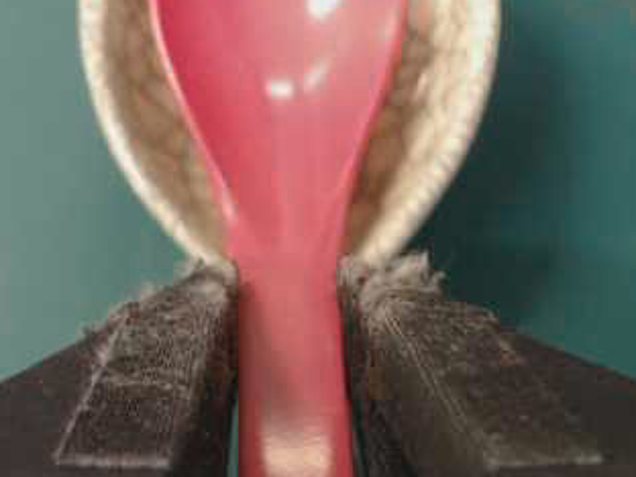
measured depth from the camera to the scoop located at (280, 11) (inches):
7.7
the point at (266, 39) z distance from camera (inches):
7.6
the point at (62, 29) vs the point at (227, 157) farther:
point at (62, 29)
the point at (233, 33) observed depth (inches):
7.7
